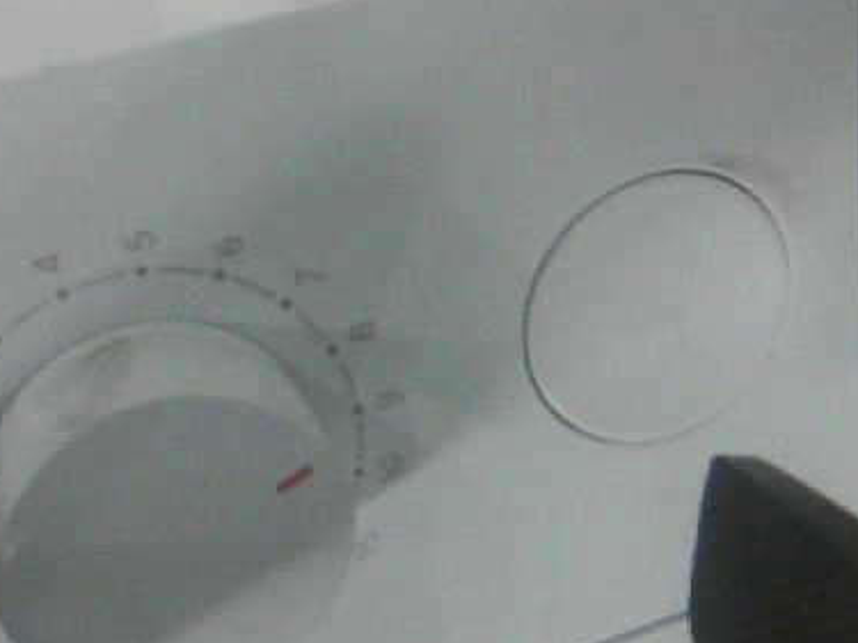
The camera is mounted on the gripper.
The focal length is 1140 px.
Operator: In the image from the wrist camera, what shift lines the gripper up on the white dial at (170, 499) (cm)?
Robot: 1.3 centimeters left, then 1.1 centimeters up.
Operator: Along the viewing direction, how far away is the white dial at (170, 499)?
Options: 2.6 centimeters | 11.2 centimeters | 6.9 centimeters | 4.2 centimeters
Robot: 11.2 centimeters
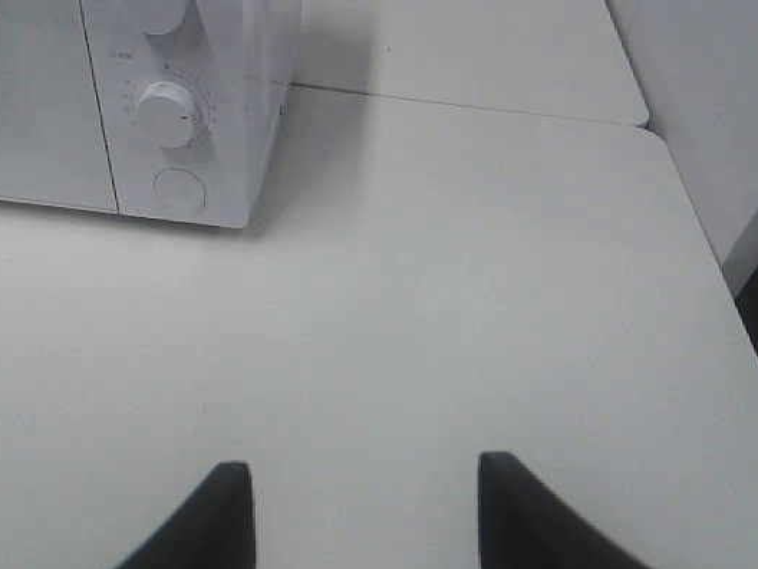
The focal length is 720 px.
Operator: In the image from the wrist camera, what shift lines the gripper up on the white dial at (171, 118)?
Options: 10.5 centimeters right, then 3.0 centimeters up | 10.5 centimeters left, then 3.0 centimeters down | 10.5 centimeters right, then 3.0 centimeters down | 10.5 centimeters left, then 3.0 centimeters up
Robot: 10.5 centimeters left, then 3.0 centimeters up
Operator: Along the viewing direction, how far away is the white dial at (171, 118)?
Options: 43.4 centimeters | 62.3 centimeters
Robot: 43.4 centimeters
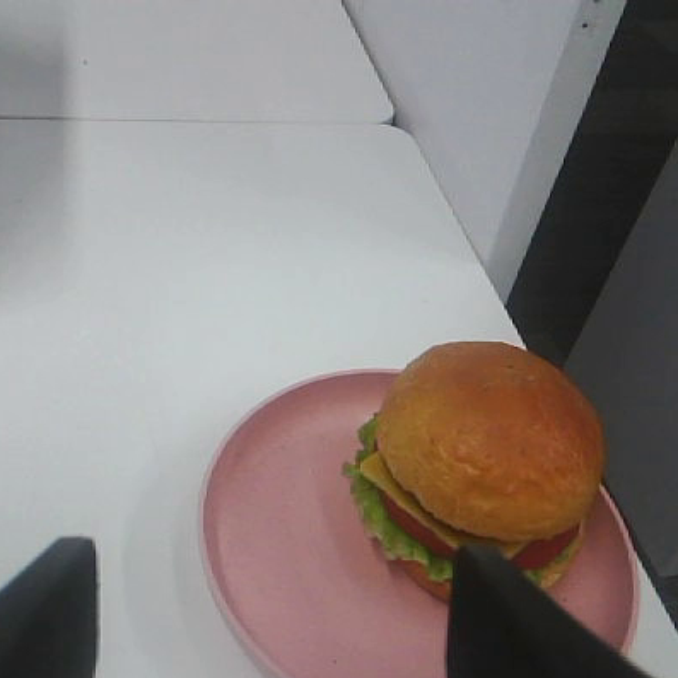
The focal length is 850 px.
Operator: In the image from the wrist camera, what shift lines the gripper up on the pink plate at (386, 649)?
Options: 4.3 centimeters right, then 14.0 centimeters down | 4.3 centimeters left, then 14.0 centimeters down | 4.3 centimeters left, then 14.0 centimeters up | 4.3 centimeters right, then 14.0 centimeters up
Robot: 4.3 centimeters right, then 14.0 centimeters down
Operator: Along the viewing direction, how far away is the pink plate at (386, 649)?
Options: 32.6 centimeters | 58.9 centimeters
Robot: 32.6 centimeters
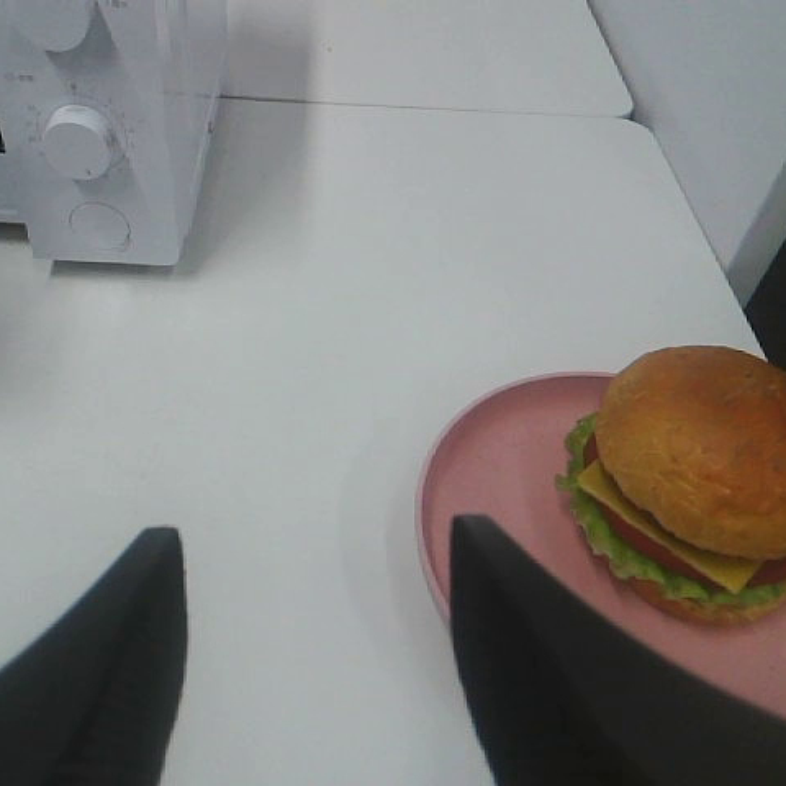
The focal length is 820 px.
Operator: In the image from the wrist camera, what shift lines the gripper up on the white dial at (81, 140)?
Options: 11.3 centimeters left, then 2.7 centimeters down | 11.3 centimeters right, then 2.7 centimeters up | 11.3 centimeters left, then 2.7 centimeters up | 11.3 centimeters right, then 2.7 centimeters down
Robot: 11.3 centimeters left, then 2.7 centimeters up
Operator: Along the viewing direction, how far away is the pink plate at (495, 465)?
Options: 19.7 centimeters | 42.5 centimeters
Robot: 42.5 centimeters
